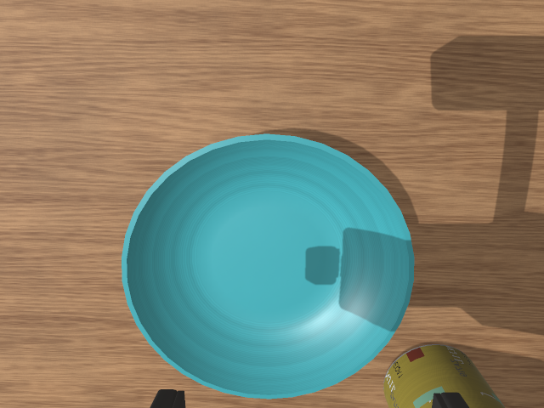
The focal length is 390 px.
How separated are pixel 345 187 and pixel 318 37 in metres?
0.084

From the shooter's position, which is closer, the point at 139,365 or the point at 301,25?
the point at 301,25

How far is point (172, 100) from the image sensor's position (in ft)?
0.745

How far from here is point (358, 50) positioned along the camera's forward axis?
0.219 metres

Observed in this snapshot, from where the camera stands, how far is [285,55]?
0.721ft

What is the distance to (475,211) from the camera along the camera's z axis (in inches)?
9.71

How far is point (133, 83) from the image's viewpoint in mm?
224

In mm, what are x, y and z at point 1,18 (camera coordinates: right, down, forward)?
(-147, -101, 214)

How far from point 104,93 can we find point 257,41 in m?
0.092

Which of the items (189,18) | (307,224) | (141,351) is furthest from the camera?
(141,351)

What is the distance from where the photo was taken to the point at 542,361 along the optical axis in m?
0.280

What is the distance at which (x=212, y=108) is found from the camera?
22.8 centimetres

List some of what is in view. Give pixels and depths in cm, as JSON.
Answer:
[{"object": "bowl", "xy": [268, 266], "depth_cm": 25.3}]

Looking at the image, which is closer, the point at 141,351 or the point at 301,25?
the point at 301,25

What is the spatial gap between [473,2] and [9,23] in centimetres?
25.2

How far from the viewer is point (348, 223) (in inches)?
9.45

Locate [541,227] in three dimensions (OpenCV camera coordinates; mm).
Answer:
(171, 15, 250)

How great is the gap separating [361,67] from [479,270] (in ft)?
0.501
